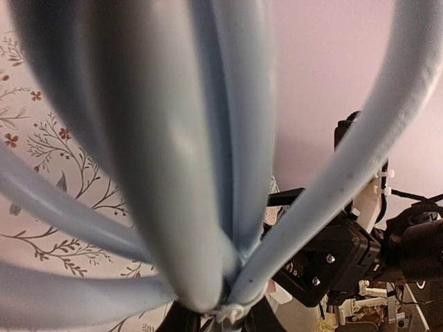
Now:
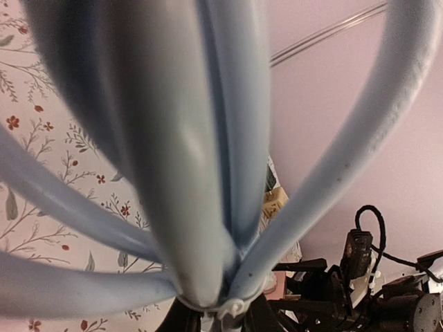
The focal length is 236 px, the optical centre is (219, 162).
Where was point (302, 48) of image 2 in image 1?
out of view
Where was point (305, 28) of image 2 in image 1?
out of view
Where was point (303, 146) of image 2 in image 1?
[280, 86]
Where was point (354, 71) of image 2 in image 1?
[334, 10]
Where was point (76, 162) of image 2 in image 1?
[7, 76]
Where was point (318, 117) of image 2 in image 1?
[296, 56]
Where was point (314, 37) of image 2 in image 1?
out of view
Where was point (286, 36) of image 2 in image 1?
out of view
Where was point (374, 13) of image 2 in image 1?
out of view
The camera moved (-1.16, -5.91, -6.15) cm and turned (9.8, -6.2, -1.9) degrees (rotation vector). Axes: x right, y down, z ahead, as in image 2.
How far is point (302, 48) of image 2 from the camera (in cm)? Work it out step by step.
Match in image 1: out of view, so can't triangulate
Estimated depth ~ 76.0 cm
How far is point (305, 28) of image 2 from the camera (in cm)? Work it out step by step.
Match in image 1: out of view, so can't triangulate
Estimated depth ~ 68.0 cm
